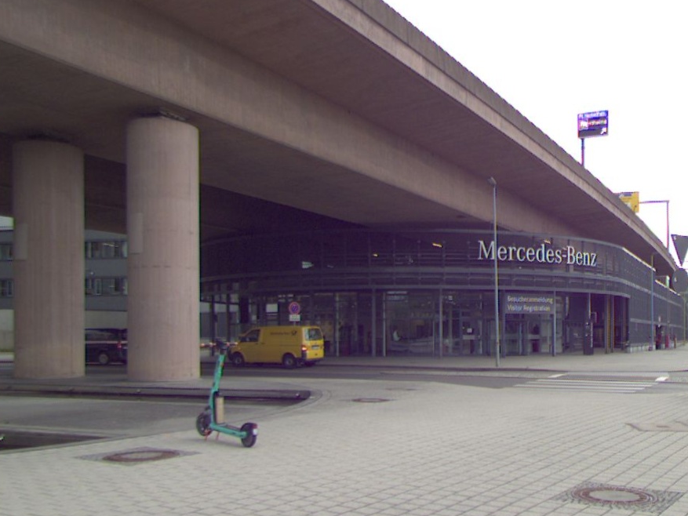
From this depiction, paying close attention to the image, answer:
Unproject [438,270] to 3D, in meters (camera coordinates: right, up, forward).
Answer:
(5.46, -0.69, 44.26)

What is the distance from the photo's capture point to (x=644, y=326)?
60211mm

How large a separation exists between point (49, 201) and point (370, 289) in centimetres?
2497

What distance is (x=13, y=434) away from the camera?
1159cm

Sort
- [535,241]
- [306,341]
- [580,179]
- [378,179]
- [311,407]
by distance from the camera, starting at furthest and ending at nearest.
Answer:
[535,241] > [580,179] > [306,341] > [378,179] > [311,407]

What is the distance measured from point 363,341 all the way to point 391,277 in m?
10.2

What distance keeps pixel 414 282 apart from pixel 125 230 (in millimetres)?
22686

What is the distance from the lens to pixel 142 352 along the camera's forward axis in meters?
23.1

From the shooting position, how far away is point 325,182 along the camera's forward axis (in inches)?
1366

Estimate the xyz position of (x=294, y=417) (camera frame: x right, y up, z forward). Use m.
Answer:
(-0.75, -2.39, 12.23)

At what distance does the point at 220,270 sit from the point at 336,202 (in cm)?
1344

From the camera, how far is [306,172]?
33025mm

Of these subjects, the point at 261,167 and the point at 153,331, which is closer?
the point at 153,331

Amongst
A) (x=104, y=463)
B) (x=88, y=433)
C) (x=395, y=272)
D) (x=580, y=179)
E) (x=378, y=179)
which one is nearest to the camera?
(x=104, y=463)

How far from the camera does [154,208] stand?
2342cm

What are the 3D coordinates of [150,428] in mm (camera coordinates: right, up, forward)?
(-2632, -2273, 11146)

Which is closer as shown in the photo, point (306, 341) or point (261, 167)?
point (261, 167)

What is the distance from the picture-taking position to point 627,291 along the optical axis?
52.3m

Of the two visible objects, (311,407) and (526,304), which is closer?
(311,407)

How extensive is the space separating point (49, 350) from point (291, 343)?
1322cm

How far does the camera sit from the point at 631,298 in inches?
2147

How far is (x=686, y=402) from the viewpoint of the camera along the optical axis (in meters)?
14.2

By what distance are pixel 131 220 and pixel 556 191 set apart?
109 ft
